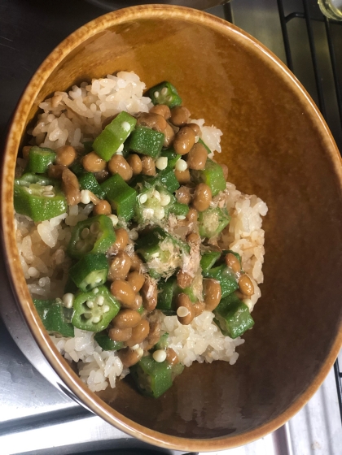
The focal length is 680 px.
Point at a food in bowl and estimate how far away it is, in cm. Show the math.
Pixel: (134, 235)
Endpoints: (93, 81), (171, 383)
Size in the image = √((171 - 93)² + (383 - 81)²) = 312 px
Real size ≈ 12.9 cm
Depth = focal length · real size / size in the image = 680 · 12.9 / 312 = 28.1 cm
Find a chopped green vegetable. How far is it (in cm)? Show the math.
Pixel: (38, 197)
Endpoints: (14, 187), (66, 210)
Size in the image = √((66 - 14)² + (210 - 187)²) = 57 px
Real size ≈ 2.2 cm
Depth = focal length · real size / size in the image = 680 · 2.2 / 57 = 26.2 cm
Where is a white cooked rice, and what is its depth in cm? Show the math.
Pixel: (54, 232)
Endpoints: (72, 88), (184, 364)
Size in the image = √((184 - 72)² + (364 - 88)²) = 298 px
Real size ≈ 12.3 cm
Depth = focal length · real size / size in the image = 680 · 12.3 / 298 = 28.1 cm
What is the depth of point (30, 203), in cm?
25.6
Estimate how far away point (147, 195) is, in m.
0.283
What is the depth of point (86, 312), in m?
0.264
